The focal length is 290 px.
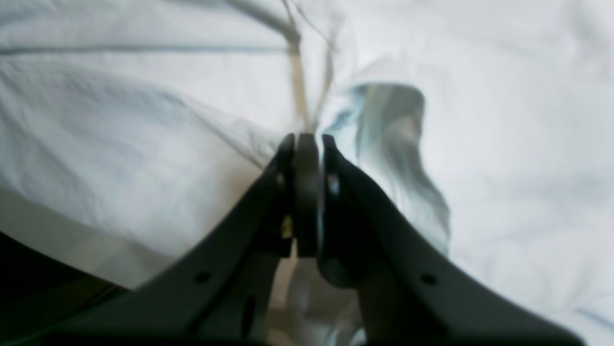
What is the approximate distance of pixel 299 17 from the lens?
173 millimetres

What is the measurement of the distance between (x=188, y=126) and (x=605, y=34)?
0.245 m

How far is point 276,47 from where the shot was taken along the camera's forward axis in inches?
7.32

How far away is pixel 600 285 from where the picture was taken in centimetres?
13.2

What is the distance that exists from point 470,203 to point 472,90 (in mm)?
63

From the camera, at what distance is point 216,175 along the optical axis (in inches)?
7.97

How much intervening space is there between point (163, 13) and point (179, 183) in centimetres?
12.3

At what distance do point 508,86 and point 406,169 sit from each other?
0.073 metres

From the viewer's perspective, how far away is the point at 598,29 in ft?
0.442

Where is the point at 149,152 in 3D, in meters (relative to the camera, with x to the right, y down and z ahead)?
(-0.117, -0.015, 0.216)

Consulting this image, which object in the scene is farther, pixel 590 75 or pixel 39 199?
pixel 39 199

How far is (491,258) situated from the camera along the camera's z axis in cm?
13.4

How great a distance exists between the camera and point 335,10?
0.557 feet

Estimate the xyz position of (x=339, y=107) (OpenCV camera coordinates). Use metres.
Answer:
(0.017, -0.034, 0.147)

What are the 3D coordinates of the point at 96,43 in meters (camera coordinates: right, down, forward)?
(-0.163, -0.100, 0.226)

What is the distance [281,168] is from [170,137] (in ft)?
0.486

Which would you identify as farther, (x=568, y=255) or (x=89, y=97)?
(x=89, y=97)

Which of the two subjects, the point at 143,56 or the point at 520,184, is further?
the point at 143,56

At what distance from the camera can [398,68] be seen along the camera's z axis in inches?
6.01

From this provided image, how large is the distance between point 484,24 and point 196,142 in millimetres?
192

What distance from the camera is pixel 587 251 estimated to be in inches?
5.36
